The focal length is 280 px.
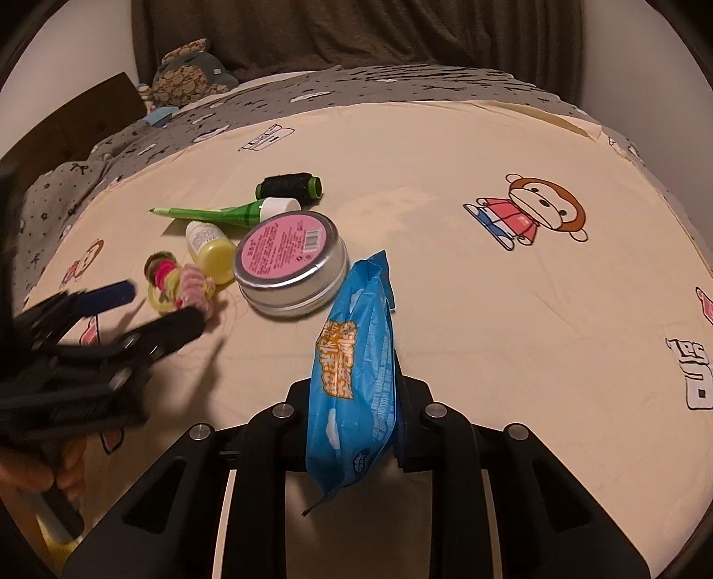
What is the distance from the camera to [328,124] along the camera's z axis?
0.329m

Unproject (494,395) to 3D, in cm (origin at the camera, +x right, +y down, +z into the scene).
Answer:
(6.3, 4.6, 10.8)

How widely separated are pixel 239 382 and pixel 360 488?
80mm

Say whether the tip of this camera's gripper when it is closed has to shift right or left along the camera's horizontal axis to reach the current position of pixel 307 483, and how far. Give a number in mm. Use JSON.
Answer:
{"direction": "left", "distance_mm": 22}

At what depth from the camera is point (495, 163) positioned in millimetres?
225

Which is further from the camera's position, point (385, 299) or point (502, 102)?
point (502, 102)

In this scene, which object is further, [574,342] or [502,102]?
[502,102]

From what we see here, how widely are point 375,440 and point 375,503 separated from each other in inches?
1.81

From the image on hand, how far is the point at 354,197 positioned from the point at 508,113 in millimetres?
330

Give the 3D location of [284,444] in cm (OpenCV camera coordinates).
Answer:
(-2.0, 4.3, 6.8)

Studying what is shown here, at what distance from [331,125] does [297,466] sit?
1.240ft

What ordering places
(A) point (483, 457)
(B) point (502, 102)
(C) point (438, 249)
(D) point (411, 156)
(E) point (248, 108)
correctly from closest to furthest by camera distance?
(A) point (483, 457) → (C) point (438, 249) → (D) point (411, 156) → (B) point (502, 102) → (E) point (248, 108)

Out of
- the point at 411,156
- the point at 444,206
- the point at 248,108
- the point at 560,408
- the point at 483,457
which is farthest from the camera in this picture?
the point at 248,108

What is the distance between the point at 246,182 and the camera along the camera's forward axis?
26.0cm

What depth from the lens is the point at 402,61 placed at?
90.5cm

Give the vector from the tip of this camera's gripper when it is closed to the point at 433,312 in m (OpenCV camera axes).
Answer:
(0.040, -0.027, 0.010)

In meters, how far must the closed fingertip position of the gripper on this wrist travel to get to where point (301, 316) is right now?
0.044

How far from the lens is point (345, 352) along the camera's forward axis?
0.086 meters

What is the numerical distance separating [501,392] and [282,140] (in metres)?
0.365

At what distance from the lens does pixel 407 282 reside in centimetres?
15.4

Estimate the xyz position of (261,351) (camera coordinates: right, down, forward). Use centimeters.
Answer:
(-5.0, 3.1, 13.9)

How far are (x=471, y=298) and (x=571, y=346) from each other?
66mm

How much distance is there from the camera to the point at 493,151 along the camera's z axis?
241 mm

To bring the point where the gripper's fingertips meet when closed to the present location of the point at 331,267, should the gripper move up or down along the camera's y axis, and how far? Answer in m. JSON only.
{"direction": "up", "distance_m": 0.050}

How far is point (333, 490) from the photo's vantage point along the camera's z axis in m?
0.066

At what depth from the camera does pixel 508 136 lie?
0.862 feet

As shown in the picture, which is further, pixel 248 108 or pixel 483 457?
pixel 248 108
